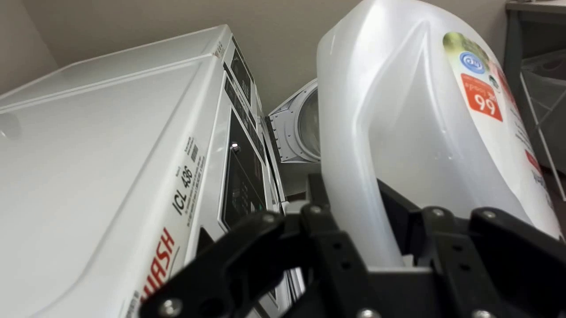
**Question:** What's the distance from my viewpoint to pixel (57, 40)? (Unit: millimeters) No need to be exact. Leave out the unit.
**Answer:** 1369

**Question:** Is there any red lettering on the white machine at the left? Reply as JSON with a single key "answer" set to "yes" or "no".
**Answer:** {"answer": "yes"}

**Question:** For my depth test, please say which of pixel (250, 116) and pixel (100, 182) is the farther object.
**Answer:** pixel (250, 116)

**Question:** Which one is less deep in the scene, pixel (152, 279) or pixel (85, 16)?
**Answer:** pixel (152, 279)

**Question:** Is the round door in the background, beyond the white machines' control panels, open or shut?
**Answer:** Open

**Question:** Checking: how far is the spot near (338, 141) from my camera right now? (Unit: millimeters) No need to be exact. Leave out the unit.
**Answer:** 159

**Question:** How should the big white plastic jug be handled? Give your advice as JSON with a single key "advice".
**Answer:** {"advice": "Grip it firmly by its built-in handle, keep it upright, and move it slowly in case there is liquid inside."}

